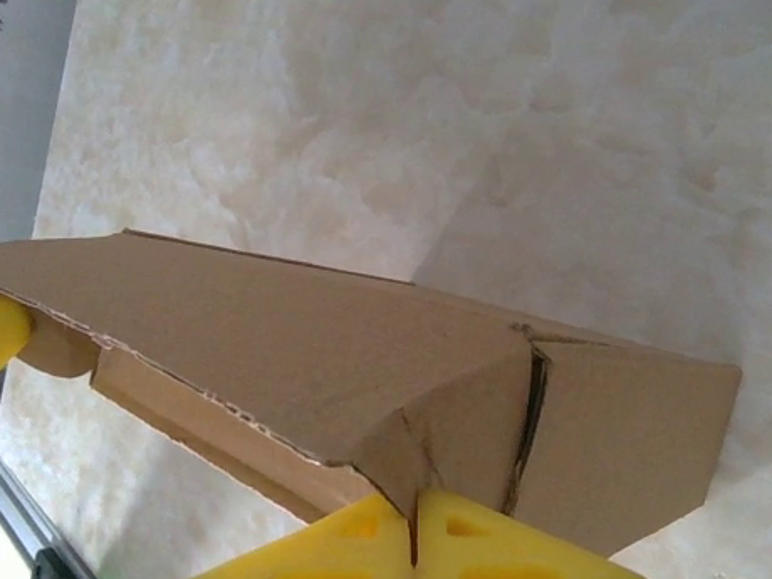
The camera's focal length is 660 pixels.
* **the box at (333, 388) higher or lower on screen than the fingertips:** higher
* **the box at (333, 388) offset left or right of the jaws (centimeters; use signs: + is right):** -1
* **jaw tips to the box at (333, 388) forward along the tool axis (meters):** 0.01
